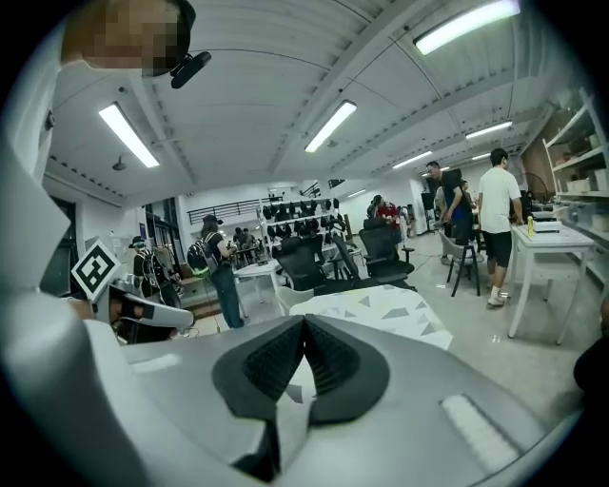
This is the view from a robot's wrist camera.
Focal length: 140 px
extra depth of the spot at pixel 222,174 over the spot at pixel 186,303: 0.63 metres
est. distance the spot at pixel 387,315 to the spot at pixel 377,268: 1.27 metres
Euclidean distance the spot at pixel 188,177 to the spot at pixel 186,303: 2.56 metres
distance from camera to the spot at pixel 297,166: 3.59 metres
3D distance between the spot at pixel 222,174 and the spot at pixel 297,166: 1.92 metres
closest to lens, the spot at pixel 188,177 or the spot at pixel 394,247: The spot at pixel 394,247
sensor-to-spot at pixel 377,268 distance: 1.64 metres
